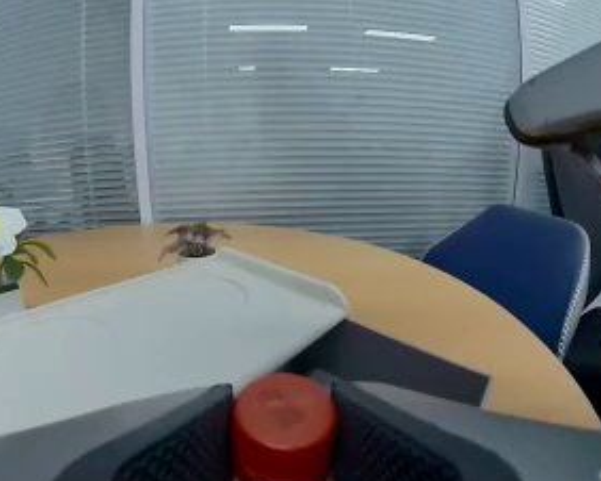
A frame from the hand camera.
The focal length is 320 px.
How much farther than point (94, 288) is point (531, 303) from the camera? 11.8 centimetres
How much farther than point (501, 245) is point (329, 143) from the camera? 18.3 centimetres
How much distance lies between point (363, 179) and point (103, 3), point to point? 86.7 centimetres
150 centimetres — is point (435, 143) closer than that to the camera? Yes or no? yes
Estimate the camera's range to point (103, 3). 64.9 centimetres
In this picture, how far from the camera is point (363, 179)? 87.1 centimetres
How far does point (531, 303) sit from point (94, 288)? 73.1 centimetres
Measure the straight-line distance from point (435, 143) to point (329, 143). 31.6 centimetres
